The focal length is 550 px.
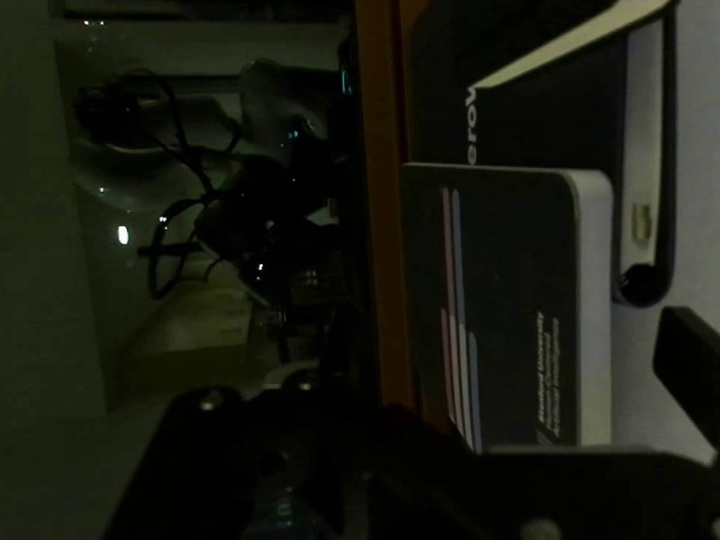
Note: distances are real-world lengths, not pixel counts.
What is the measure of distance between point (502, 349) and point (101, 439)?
4.12 m

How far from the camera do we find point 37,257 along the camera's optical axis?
12.390 feet

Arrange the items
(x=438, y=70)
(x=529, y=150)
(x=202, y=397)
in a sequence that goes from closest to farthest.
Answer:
(x=202, y=397), (x=529, y=150), (x=438, y=70)

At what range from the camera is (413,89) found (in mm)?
338

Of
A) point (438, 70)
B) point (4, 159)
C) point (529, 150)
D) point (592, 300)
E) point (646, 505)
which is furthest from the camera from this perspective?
point (4, 159)

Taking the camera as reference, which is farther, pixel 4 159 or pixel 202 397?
pixel 4 159

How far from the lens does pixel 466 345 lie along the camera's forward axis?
245 mm

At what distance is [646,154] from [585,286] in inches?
1.45

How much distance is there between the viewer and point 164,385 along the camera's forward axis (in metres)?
4.56

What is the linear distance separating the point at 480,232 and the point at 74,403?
423.6 centimetres

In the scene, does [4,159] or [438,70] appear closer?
[438,70]

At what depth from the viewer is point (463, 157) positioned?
255 millimetres

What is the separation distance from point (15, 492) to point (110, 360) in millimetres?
1062

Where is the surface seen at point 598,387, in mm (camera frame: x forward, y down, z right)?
(148, 33, 66)

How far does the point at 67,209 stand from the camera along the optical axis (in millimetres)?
3818

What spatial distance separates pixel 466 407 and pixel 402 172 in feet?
0.47

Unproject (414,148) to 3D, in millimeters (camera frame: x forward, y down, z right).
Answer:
(346, -77, 35)

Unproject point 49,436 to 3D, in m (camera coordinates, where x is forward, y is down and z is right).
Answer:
(3.734, 1.079, -1.995)

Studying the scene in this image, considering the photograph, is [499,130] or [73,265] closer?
[499,130]

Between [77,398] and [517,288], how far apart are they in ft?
13.95

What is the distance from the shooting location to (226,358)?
4.84 meters

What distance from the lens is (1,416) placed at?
3.75m

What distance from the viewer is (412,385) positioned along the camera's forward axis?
16.04 inches
